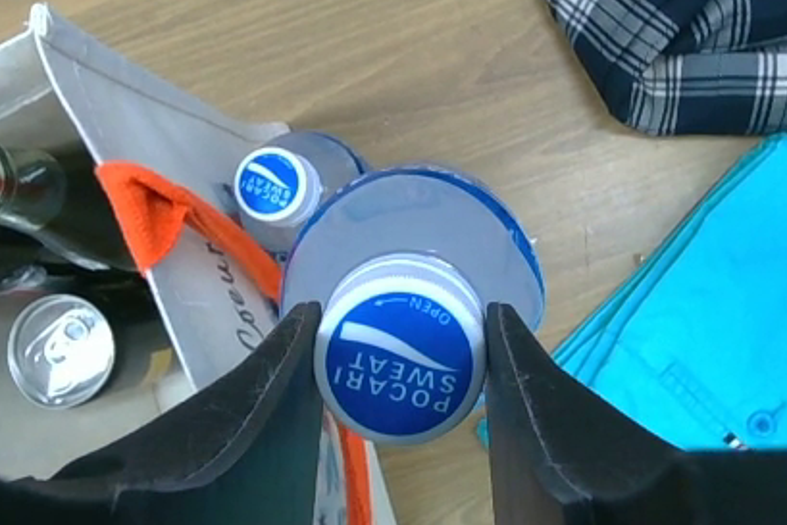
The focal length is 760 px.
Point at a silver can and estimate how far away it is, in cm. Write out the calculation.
Position in the image: (60, 341)
Opposite edges: (62, 295), (62, 406)
Apparent size = 406 - 295 = 111 px
Physical size ~ 5.4 cm
Distance = focal length * physical size / apparent size = 760 * 5.4 / 111 = 37.0 cm
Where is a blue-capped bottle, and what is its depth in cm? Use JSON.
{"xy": [283, 179], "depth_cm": 29.7}
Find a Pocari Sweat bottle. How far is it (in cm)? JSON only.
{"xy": [406, 256], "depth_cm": 13.9}
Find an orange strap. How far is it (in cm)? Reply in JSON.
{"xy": [154, 208], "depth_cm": 25.4}
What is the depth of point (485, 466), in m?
0.486
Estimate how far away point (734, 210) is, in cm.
44.9
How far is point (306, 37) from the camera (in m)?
0.516
